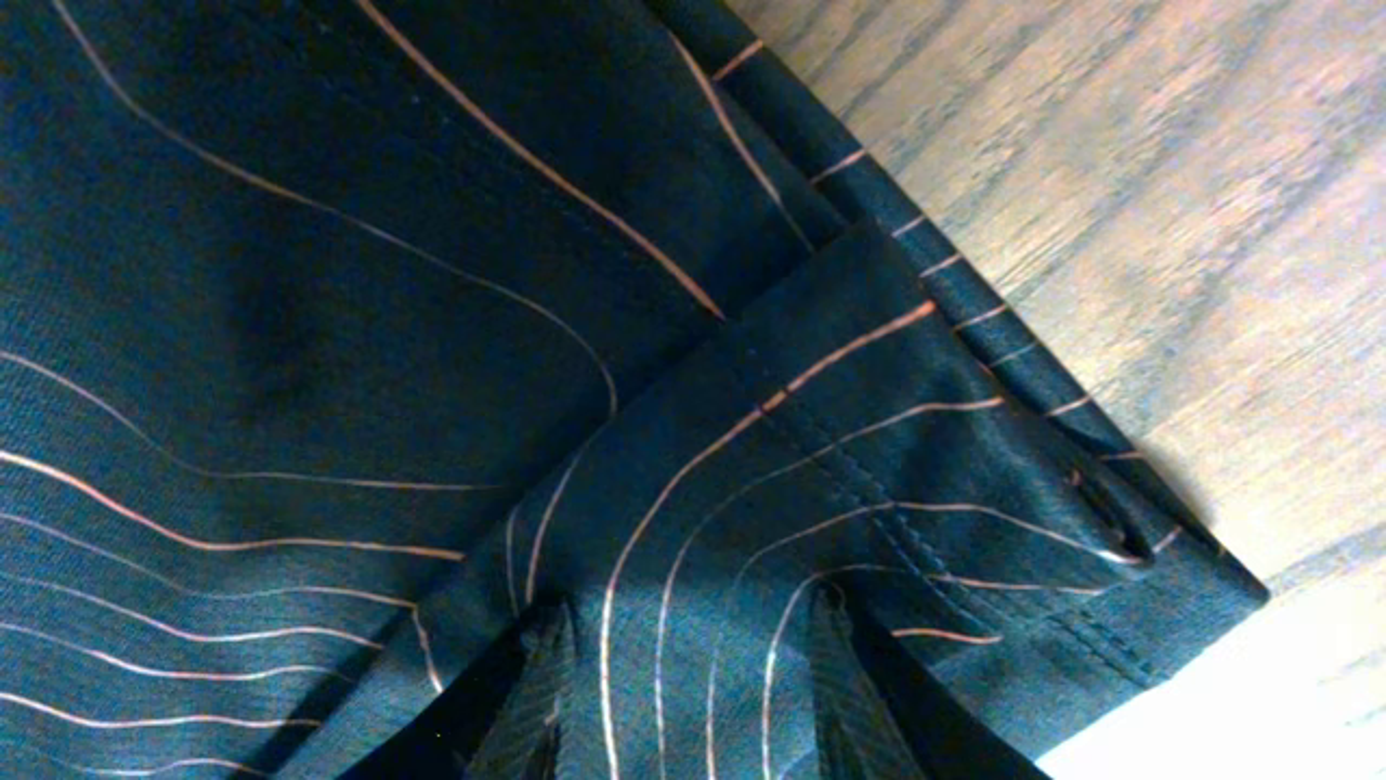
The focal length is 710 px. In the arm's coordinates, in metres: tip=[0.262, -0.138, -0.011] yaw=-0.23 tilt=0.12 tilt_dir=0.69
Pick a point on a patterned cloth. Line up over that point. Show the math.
Patterned cloth: at (503, 339)
Going straight down, the gripper lands at: (682, 619)
Offset right in the image ≈ -0.022 m
Offset up in the image ≈ 0.041 m
Image right, in the arm's axes = (cos(yaw), sin(yaw)) = (cos(-0.23), sin(-0.23)) = (0.974, -0.228)
Image up, in the arm's axes = (-sin(yaw), cos(yaw)) = (0.228, 0.974)
Move = offset right · image right + offset up · image up = -0.022 · (0.974, -0.228) + 0.041 · (0.228, 0.974) = (-0.012, 0.045) m
Goal = tip + move = (0.262, -0.138) + (-0.012, 0.045) = (0.250, -0.093) m
Distance to move = √((-0.012)² + 0.045²) = 0.047 m
Lined up to begin with (within 0.02 m)? 0.047 ≥ 0.02, so no
